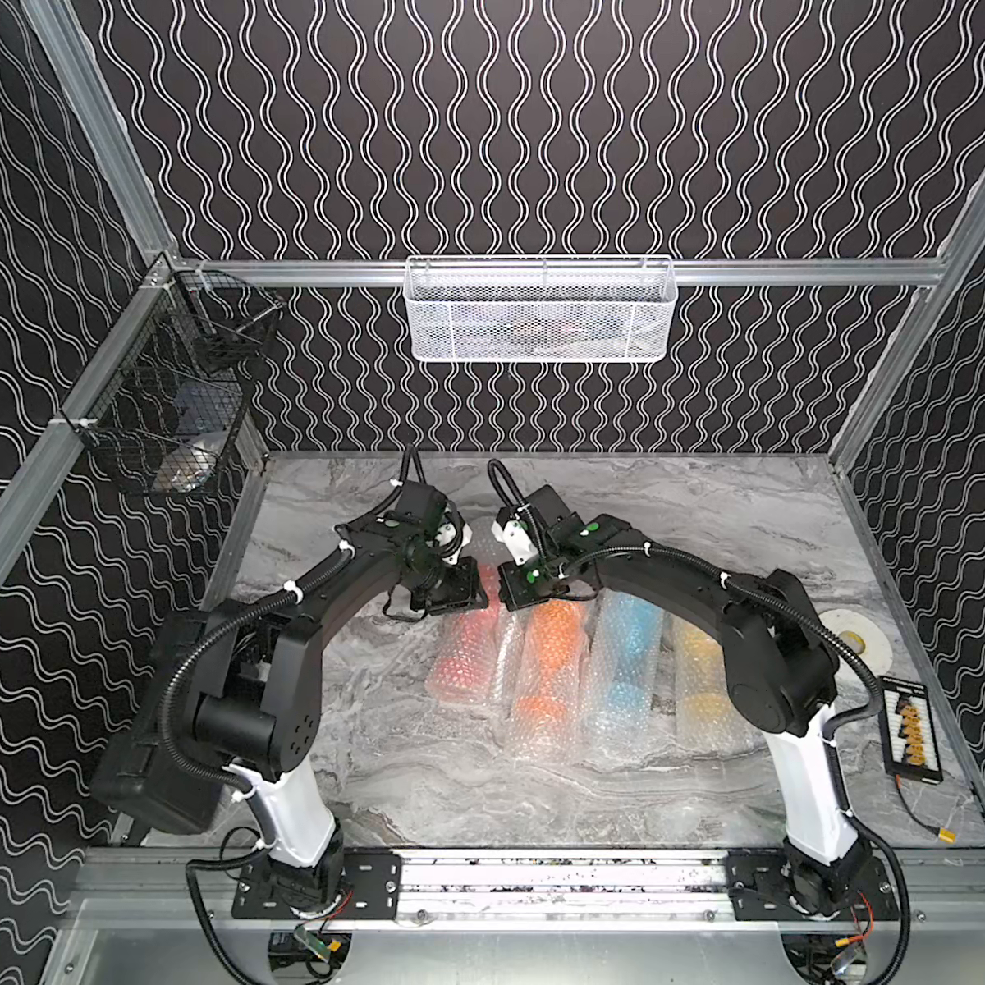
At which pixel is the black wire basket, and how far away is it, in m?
(161, 409), 0.950 m
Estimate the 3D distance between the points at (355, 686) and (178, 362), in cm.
60.5
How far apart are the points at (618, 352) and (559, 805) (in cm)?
65.3
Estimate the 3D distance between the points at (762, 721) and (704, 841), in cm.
33.1
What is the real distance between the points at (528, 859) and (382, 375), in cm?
82.9
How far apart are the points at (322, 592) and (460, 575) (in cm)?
29.3
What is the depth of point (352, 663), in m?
0.951
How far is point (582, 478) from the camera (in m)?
1.211
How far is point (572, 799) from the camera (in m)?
0.831
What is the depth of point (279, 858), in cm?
63.2
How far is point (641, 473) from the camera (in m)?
1.210
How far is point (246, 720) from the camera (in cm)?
48.9
